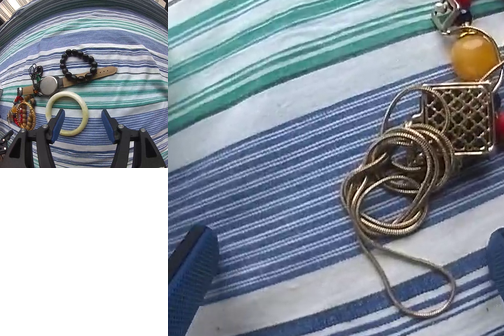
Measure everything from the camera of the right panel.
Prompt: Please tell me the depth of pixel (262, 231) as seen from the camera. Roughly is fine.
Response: 123 millimeters

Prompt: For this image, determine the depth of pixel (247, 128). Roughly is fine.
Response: 129 millimeters

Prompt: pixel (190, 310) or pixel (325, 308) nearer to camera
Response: pixel (190, 310)

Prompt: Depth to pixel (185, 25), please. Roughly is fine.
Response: 139 millimeters

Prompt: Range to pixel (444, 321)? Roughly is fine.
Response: 113 millimeters

